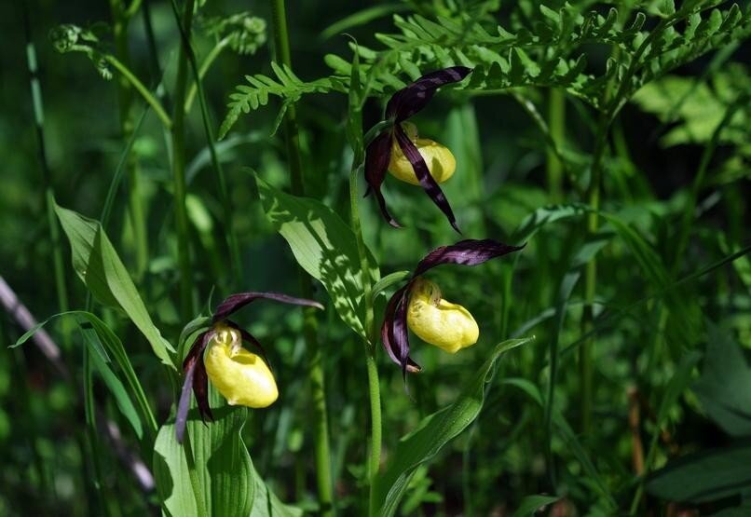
Say the depth of the upper orchid flower at x=410, y=146. Round it.
0.51m

distance from camera to the yellow slipper-shaped pouch at x=238, y=371? Round it.
0.50m

Range to the spot at pixel x=309, y=232? Round it.
0.53m

Between the spot at pixel x=250, y=376 and the green plant stalk at x=593, y=221, which is at greater depth?
the green plant stalk at x=593, y=221

Is the spot at pixel x=736, y=383 in front of the pleated green leaf at x=109, y=276, as seen from the camera?
no

What is the true 3D distance from the upper orchid flower at x=410, y=146 to the green plant stalk at x=593, y=221? Round it.
0.15m

